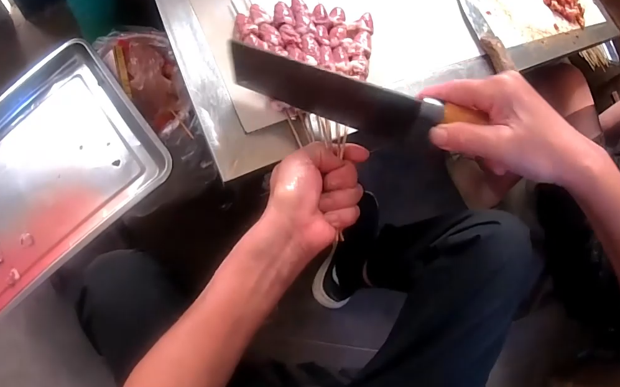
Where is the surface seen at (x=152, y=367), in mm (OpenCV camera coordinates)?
(-128, 147, 274)

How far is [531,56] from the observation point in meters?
0.463

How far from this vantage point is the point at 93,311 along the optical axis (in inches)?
12.25

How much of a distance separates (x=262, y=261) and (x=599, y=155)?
27.5cm

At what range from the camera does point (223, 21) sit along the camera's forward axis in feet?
1.279

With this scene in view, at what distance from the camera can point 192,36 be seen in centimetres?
37.8

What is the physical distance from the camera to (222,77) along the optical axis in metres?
0.373

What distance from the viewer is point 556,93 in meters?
0.582

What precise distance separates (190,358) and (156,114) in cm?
45.6

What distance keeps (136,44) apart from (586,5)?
2.842 feet

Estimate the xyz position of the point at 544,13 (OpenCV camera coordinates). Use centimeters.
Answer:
(40.7, -29.8, 50.8)

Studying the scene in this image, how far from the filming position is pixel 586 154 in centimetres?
22.0

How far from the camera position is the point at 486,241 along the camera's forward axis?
41.0 centimetres

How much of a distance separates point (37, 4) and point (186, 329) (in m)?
1.090

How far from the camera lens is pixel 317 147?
341mm

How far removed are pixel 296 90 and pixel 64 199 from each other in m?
0.452

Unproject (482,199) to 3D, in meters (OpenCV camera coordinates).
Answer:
(0.439, 0.018, 0.899)
